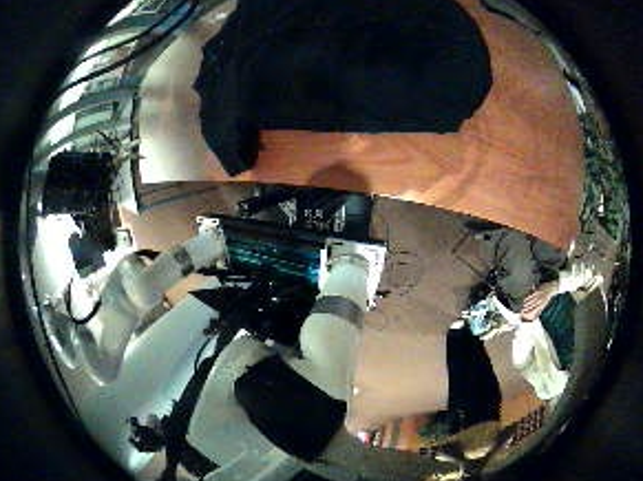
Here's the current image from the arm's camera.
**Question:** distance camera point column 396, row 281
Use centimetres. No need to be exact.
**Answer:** 113

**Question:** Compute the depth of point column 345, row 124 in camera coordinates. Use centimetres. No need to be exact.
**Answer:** 21

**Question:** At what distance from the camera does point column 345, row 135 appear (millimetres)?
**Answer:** 229

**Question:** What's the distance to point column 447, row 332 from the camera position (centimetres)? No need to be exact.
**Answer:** 115

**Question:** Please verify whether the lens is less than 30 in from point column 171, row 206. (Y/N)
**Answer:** N

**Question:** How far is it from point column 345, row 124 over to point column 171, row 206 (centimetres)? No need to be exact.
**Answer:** 266

